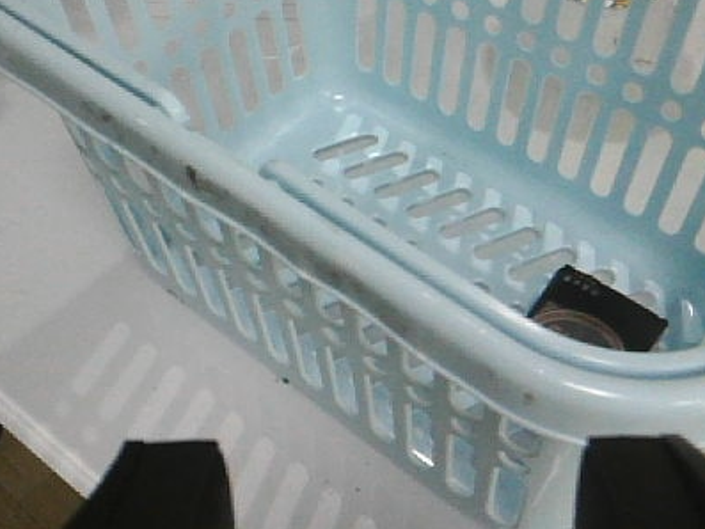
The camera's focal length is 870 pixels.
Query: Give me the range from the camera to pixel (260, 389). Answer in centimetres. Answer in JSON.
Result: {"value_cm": 40.7}
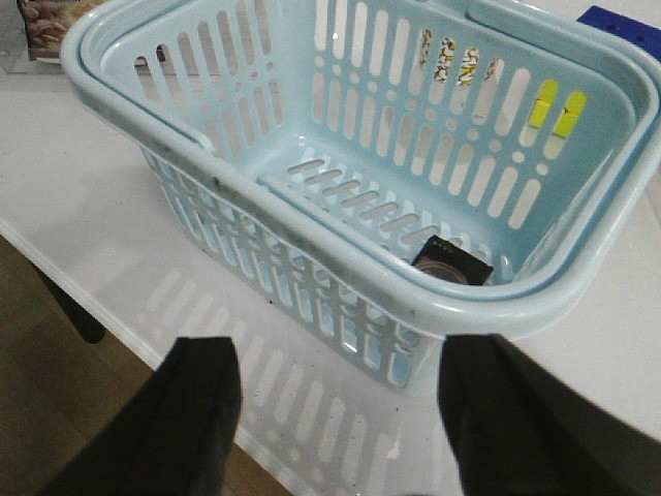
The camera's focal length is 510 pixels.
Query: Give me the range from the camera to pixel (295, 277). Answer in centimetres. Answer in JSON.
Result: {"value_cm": 32.0}
